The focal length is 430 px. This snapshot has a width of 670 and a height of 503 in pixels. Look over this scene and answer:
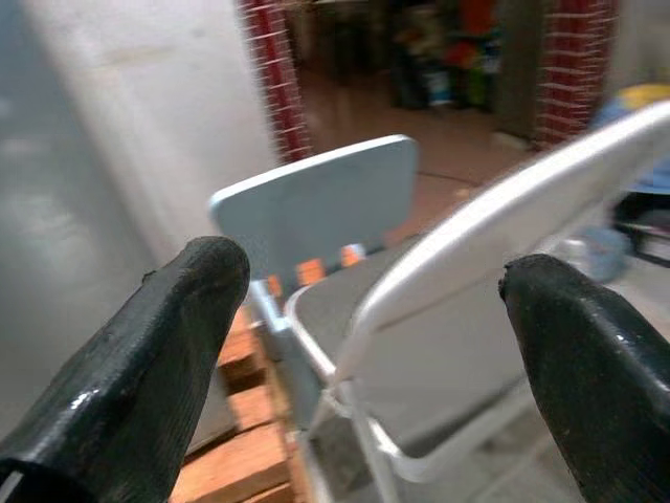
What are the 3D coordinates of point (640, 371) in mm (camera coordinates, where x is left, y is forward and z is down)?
(-44, 60, 18)

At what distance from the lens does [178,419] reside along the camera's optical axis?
7.1cm

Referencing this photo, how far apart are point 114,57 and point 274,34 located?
12.60 inches

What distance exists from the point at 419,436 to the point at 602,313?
1.639ft

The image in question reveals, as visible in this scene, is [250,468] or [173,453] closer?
[173,453]

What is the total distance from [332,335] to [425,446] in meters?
0.23

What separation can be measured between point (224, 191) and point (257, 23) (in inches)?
17.16

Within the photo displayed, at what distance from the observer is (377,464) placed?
517 mm

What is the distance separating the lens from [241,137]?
0.96 m

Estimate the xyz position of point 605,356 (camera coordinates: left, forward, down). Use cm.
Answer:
(-4.3, 6.6, 1.7)

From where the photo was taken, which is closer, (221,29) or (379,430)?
(379,430)

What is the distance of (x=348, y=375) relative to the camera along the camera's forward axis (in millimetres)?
466

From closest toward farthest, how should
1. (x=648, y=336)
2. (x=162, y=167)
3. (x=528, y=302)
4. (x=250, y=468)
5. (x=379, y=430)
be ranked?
(x=648, y=336), (x=528, y=302), (x=379, y=430), (x=250, y=468), (x=162, y=167)

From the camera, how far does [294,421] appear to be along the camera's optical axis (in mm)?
976

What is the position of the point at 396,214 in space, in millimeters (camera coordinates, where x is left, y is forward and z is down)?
(-120, 818, -64)

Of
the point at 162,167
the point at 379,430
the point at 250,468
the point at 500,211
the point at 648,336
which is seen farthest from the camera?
the point at 162,167

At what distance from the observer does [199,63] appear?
862 mm

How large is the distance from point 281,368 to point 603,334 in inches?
35.60

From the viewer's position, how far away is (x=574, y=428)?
0.07 m

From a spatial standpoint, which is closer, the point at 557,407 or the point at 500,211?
the point at 557,407

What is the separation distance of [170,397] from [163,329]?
12mm

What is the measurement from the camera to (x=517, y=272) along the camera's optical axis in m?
0.09

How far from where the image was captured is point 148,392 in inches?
2.43
